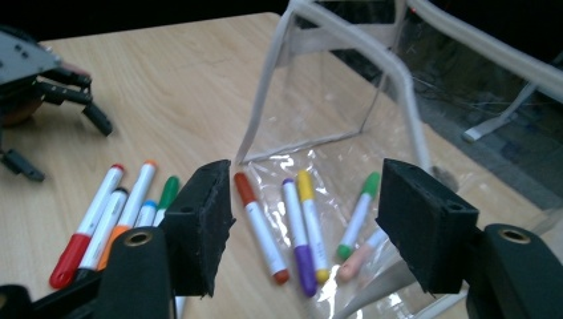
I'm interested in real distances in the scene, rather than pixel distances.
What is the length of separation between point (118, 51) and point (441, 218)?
0.57 meters

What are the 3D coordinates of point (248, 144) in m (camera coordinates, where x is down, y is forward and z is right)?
(-0.017, 0.321, -0.036)

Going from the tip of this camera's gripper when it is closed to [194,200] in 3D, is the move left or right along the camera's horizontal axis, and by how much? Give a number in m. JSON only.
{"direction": "left", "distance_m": 0.031}

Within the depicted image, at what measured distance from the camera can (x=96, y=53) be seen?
0.48 meters

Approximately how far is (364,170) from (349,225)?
10.1 centimetres

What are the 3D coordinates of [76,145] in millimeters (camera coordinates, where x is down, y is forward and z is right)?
(-17, 352, -251)

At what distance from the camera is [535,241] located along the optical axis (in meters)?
0.07

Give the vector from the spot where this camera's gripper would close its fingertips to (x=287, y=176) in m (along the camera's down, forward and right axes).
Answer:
(0.014, 0.257, -0.001)

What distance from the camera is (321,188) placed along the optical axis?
365 mm

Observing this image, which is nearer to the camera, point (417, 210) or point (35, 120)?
point (417, 210)

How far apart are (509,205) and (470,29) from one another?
0.29 metres

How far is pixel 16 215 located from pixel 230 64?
1.217ft

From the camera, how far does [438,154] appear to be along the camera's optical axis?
1.455 feet

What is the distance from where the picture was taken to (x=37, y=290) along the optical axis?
24.5 centimetres

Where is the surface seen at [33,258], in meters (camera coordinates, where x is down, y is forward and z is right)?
(0.090, 0.261, -0.225)

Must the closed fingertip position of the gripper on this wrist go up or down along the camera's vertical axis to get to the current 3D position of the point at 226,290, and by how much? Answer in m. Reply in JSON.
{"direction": "down", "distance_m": 0.115}

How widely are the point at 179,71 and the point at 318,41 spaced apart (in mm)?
266

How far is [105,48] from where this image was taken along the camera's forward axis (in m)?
0.49

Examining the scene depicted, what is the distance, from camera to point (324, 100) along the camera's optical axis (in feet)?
1.60

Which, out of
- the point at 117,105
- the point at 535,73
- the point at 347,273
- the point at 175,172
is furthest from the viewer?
the point at 117,105

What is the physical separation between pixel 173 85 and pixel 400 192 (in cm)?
44.1

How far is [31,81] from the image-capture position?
0.30 metres

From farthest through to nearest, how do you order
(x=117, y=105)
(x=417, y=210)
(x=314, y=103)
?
(x=314, y=103) → (x=117, y=105) → (x=417, y=210)

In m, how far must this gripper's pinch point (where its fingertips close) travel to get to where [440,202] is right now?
0.05

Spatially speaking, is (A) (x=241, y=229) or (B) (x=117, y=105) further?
(B) (x=117, y=105)

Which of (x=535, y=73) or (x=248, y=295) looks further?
(x=248, y=295)

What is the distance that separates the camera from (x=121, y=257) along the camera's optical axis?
6.1 cm
